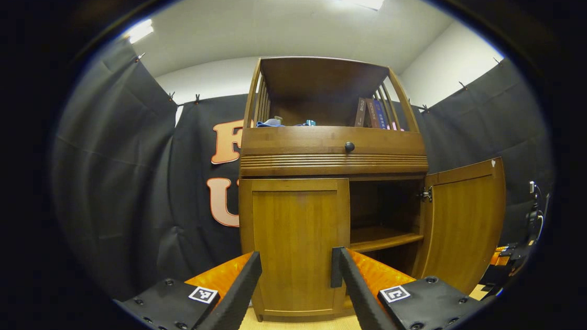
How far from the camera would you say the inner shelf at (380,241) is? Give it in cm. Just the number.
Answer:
40.0
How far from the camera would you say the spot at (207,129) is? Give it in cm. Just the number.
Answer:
99.7
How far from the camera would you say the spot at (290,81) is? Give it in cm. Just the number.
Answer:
73.7
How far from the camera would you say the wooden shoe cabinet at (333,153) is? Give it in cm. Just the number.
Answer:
41.7
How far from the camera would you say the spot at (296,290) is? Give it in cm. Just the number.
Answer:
33.8
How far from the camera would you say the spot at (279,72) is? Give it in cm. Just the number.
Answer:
67.4
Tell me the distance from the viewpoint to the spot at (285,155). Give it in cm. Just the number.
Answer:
41.9
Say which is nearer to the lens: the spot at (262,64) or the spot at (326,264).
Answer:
spot at (326,264)
